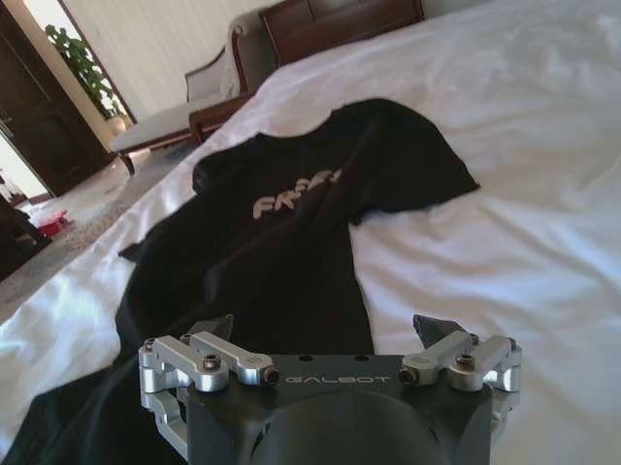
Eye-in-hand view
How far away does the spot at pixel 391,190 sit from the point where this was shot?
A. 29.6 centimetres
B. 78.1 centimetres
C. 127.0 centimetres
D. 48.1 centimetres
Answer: D.
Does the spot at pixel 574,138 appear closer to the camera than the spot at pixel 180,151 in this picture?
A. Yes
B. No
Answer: A.
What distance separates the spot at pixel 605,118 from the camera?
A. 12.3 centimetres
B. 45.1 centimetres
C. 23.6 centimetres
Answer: B.
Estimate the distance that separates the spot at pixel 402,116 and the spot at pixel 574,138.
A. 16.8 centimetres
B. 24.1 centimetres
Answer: B.
